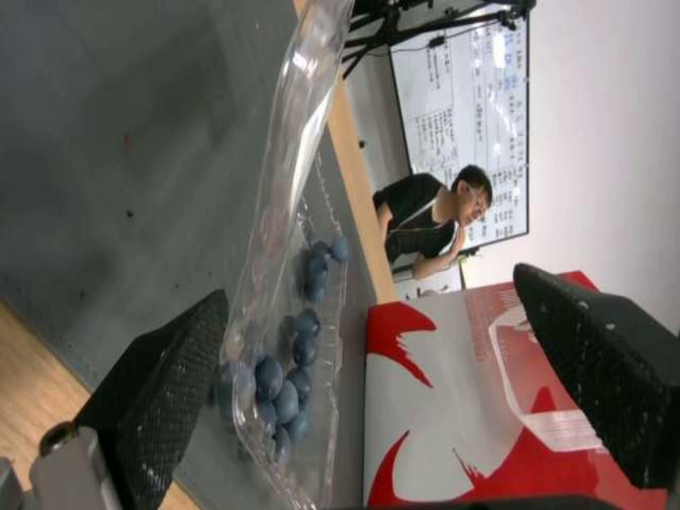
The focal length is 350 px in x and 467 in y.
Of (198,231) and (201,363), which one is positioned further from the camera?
(198,231)

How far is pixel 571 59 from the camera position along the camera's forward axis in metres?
2.456

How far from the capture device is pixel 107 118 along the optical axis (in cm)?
13.3

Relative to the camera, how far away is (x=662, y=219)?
3.001 m

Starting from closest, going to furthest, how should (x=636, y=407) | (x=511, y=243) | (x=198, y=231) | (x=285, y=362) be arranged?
1. (x=636, y=407)
2. (x=198, y=231)
3. (x=285, y=362)
4. (x=511, y=243)

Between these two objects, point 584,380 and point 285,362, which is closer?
point 584,380

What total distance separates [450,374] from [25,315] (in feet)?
1.228

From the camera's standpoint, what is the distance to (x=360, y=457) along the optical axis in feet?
1.232

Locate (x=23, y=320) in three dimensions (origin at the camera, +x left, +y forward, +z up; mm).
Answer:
(90, 96, -13)

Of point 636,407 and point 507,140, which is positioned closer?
point 636,407

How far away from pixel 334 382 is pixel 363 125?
289.7cm

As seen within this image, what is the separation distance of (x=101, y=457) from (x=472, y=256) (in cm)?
346.3

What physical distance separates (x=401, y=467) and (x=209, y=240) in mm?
274

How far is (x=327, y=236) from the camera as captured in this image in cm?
38.7

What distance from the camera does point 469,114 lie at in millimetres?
2606

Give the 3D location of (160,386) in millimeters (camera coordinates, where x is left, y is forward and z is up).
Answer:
(41, 78, -22)

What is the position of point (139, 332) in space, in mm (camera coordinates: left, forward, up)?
(77, 132, -21)

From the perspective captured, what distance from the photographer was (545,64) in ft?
8.124

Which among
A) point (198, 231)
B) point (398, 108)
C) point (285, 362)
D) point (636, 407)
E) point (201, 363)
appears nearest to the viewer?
point (636, 407)

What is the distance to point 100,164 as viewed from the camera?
5.00 inches

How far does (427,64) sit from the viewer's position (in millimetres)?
2438

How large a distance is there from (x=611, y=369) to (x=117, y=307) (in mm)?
150
